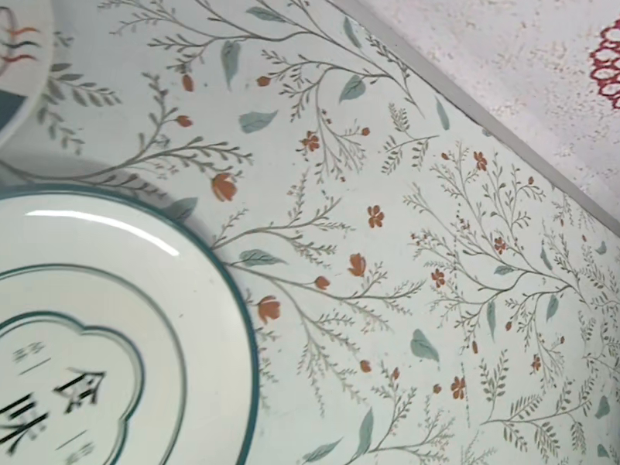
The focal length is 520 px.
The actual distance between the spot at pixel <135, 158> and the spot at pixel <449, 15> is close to 29 cm.
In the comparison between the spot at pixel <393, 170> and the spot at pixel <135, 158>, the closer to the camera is the spot at pixel <135, 158>.
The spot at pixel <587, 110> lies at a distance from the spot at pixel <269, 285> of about 38 cm.
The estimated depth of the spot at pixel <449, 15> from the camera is 44 cm.
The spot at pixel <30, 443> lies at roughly 25 cm from the camera.
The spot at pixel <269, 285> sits 33 cm from the camera.
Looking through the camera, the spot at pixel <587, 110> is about 49 cm away.
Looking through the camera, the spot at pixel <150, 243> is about 29 cm away.
